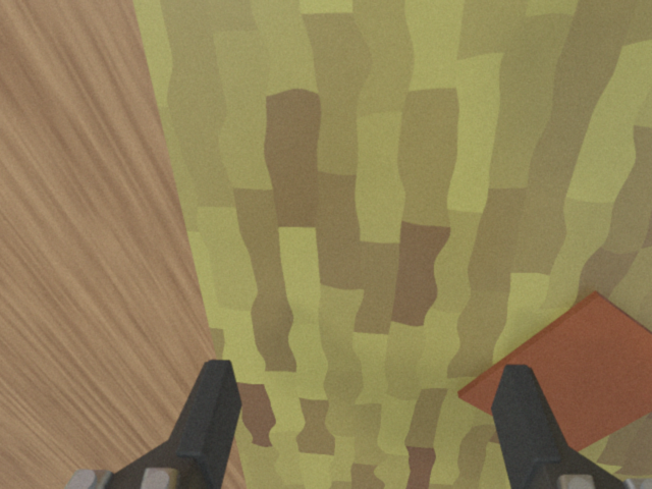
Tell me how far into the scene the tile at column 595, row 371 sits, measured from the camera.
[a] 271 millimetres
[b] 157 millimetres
b
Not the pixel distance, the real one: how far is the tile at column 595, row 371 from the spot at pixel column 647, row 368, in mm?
19 millimetres
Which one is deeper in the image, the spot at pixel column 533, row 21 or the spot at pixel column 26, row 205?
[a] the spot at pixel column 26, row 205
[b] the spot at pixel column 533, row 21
a
